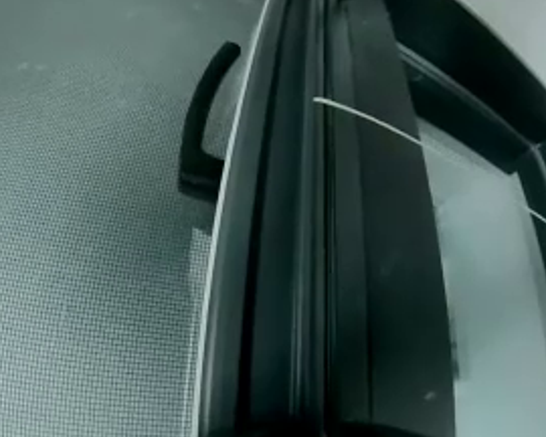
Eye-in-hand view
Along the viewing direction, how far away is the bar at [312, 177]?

5 inches

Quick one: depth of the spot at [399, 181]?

6 inches

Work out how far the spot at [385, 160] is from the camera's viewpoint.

6 inches

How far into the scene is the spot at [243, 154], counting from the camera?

6 inches

